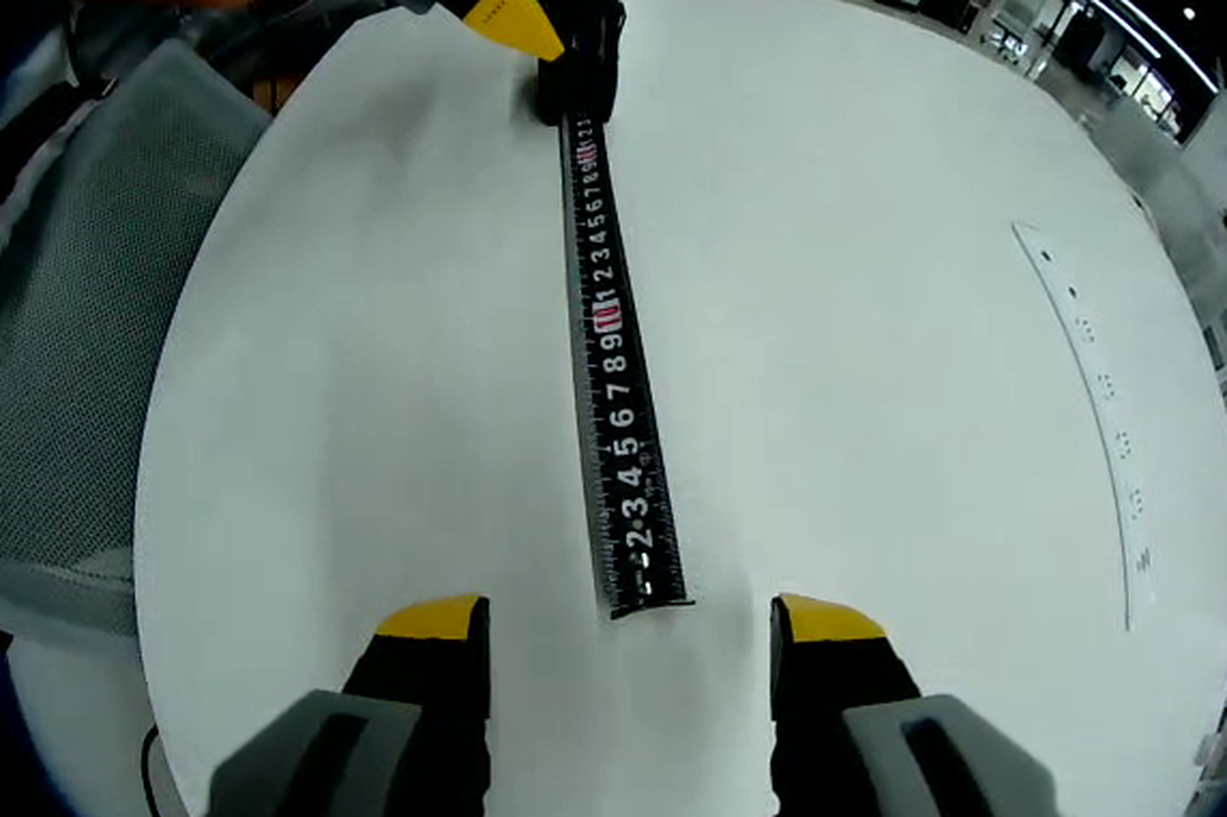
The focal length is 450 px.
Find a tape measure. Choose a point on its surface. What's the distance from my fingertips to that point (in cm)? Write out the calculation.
Where the fingertips would meet: pixel (651, 594), depth ≈ 12.5 cm
Tape measure: pixel (636, 554), depth ≈ 13.1 cm
Forward = object depth − fingertip depth = 13.1 − 12.5 = 0.6 cm
Right of the fingertips ≈ -0.5 cm
Down from the fingertips ≈ -1.1 cm
Distance = √(forward² + right² + down²) = √(0.6² + (-0.5)² + (-1.1)²) = 1.3 cm
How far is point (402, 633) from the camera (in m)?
0.078
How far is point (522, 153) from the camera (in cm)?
21.7
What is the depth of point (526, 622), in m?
0.133
